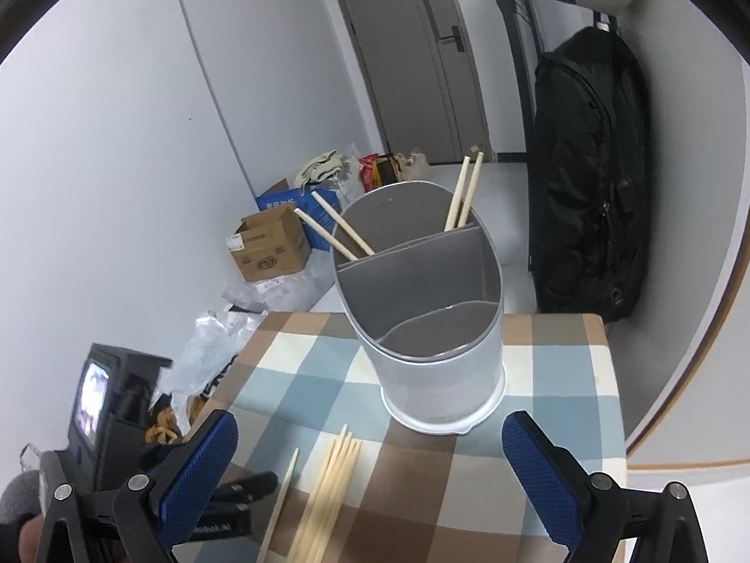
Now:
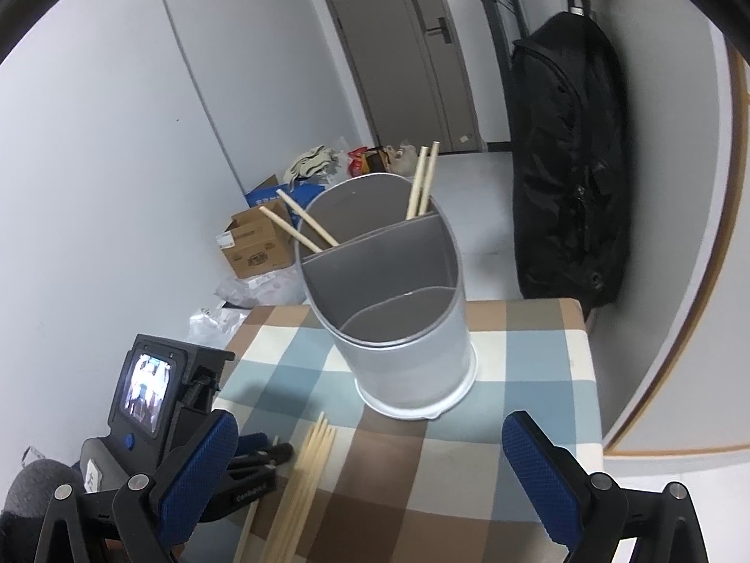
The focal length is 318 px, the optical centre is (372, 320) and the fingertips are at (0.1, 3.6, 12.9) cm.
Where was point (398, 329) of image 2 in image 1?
[437, 344]
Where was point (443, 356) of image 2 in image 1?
[481, 372]
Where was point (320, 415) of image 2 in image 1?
[343, 428]
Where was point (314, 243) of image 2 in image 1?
[349, 250]
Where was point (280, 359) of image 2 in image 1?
[299, 368]
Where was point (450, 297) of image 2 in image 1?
[493, 313]
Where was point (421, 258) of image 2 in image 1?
[458, 270]
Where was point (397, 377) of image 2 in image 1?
[434, 393]
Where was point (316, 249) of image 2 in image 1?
[351, 256]
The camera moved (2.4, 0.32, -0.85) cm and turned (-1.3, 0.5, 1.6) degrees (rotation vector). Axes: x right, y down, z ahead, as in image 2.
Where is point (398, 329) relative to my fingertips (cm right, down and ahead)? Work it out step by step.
Same point in image 1: (437, 344)
Lens distortion: small
Without the rotation = (437, 344) rotated by (1.3, -0.5, -1.6) degrees = (435, 335)
Shift in x = 435 − 398 = 37 px
Pixels from centre = 435 − 372 = 63 px
Depth = (focal length × move right − pixels from centre × move ahead) / shift = (318 × 2.4 − 63 × (-0.85)) / 37 = (763.2 − (-53.55)) / 37 = 816.75 / 37 = 22.1 cm
Right of the camera = (x − centre x) × depth / focal length = (398 − 372) × 22.1 / 318 = 1.8 cm
Down from the camera = (y − centre y) × depth / focal length = (329 − 320) × 22.1 / 318 = 0.6 cm
From the fingertips = (right, down, depth) − fingertips = (1.8, 0.6, 22.1) − (0.1, 3.6, 12.9) = (1.7, -3.0, 9.2) cm
Would closing now pinch that exact spot? no
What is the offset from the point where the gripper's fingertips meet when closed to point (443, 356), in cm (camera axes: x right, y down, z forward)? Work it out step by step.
Same point in image 1: (481, 372)
Lens distortion: too large to triangulate
Estimated depth ≈ 21.9 cm
Right of the camera = (x − centre x) × depth / focal length = (443 − 372) × 21.9 / 318 = 4.9 cm
Down from the camera = (y − centre y) × depth / focal length = (356 − 320) × 21.9 / 318 = 2.5 cm
From the fingertips = (right, down, depth) − fingertips = (4.9, 2.5, 21.9) − (0.1, 3.6, 12.9) = (4.8, -1.1, 9.0) cm
Would closing now pinch that exact spot? no
